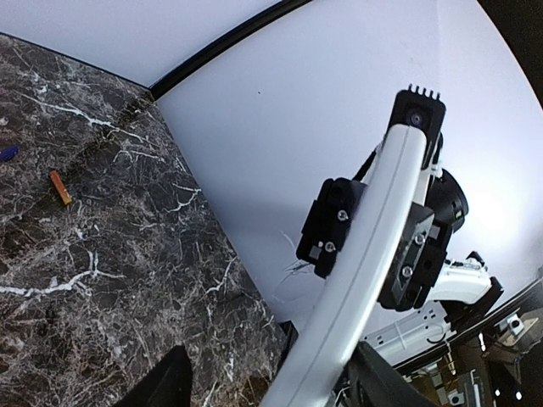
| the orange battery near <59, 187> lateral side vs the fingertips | Left |
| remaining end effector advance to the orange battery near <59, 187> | 7.8 inches |
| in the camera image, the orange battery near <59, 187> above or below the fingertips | Above |
